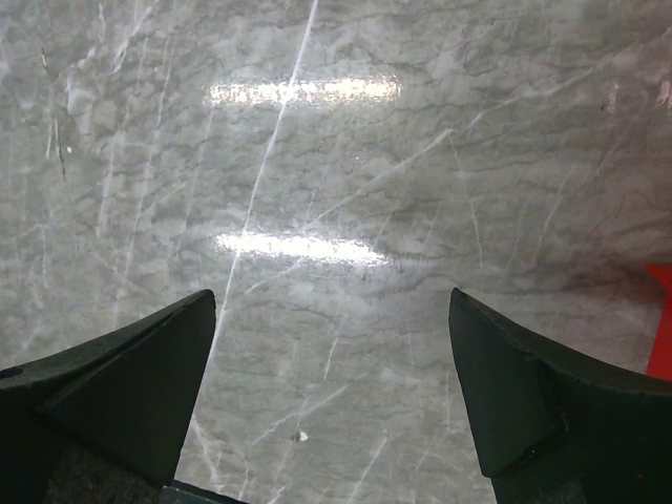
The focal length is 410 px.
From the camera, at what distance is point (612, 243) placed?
181 millimetres

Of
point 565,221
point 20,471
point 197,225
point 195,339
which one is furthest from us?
point 197,225

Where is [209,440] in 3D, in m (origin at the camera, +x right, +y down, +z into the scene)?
(-0.098, 0.139, 0.300)

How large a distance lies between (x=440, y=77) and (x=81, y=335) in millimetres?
315

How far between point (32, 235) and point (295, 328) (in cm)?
22.1

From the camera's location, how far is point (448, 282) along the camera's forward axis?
210 mm

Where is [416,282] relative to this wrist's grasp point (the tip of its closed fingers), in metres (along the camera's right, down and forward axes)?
(0.043, -0.001, 0.067)

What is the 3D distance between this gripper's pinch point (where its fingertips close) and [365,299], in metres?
0.08

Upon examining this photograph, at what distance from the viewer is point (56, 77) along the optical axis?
0.26 meters

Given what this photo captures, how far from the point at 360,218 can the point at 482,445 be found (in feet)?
0.43

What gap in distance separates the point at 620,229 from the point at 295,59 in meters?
0.17

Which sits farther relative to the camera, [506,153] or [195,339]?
[506,153]

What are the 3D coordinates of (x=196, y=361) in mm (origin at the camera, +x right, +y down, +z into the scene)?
(-47, 36, 131)

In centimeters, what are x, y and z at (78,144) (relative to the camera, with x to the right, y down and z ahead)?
(-17.5, -6.9, 26.9)

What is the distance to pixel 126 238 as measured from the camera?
276 mm

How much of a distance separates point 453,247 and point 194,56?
6.82 inches

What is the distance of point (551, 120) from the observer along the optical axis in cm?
17.7

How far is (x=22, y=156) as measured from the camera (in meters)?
0.29

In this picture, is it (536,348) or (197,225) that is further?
(197,225)

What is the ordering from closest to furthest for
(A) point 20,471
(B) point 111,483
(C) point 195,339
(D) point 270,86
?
(A) point 20,471 → (B) point 111,483 → (C) point 195,339 → (D) point 270,86

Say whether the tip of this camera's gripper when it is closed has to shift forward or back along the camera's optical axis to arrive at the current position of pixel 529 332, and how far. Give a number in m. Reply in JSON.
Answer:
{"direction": "back", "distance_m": 0.047}

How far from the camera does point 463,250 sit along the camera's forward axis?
20.4 cm

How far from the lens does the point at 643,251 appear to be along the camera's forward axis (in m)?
0.18

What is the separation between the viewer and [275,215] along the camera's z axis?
23.3cm

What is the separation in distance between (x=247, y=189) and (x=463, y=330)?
0.15 metres

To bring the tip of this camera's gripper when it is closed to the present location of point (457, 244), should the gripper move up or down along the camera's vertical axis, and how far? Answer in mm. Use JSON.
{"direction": "up", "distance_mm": 21}

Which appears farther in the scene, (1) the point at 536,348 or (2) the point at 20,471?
(1) the point at 536,348
